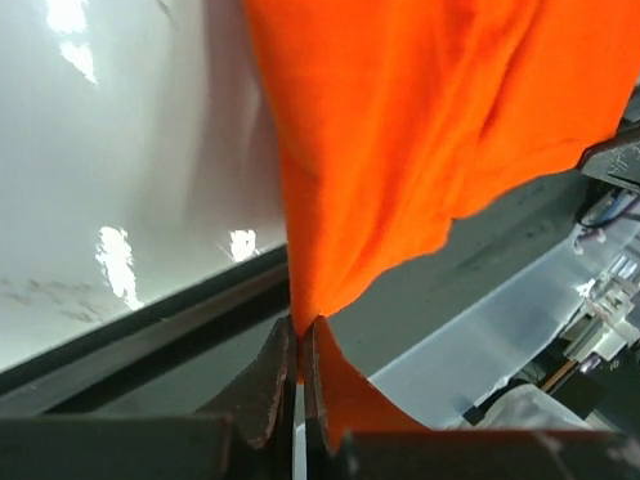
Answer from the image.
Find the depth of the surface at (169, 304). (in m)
Estimated at 0.149 m.
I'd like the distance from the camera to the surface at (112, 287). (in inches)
Somewhere near 5.1 in.
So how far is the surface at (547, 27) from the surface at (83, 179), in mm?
Estimated: 159 mm.
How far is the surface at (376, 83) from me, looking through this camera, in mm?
134 mm, roughly.
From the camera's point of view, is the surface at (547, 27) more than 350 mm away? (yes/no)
no
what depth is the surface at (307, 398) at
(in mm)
Roughly 85 mm.
